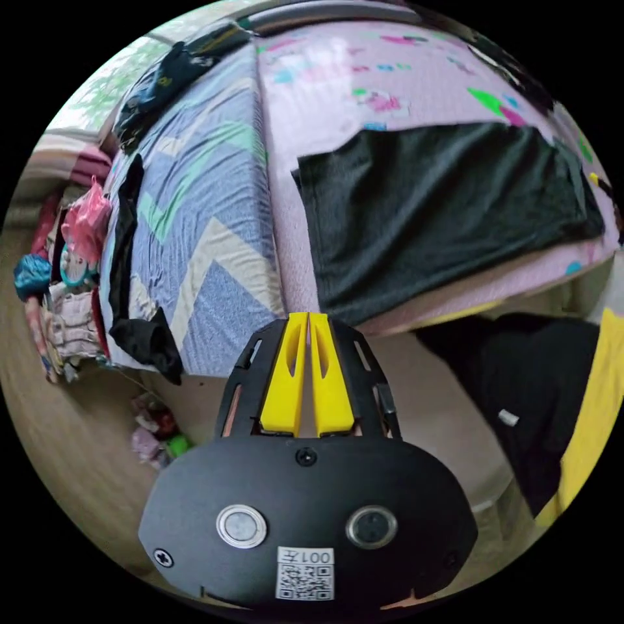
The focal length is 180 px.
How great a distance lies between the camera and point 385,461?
0.044 meters

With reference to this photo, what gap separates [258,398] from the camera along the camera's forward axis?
2.66 inches

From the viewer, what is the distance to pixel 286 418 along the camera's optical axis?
6.2 cm

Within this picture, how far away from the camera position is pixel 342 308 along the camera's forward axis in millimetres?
237

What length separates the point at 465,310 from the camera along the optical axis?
200 mm

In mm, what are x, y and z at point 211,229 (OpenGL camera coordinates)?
(-157, 134, -234)

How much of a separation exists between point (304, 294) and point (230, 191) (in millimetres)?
195

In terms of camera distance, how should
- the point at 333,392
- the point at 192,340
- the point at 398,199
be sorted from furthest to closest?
the point at 192,340 → the point at 398,199 → the point at 333,392

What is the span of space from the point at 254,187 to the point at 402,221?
0.682 ft

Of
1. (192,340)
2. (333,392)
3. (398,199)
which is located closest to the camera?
(333,392)

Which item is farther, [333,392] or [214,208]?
[214,208]

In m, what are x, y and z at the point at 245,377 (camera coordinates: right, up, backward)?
(-0.031, -0.027, -0.076)

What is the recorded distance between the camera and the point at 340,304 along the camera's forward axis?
23.9 cm

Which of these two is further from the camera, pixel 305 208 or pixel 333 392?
pixel 305 208

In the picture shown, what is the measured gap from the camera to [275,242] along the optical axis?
260mm

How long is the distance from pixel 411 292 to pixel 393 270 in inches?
1.45

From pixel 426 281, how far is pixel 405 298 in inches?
1.38

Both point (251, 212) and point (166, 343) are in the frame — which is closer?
point (251, 212)

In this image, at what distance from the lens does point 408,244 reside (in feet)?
0.680

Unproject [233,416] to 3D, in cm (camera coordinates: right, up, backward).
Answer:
(-3.2, -3.9, -6.1)

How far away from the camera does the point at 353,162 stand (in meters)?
0.209

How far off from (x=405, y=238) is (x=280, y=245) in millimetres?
177

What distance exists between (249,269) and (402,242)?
0.661ft
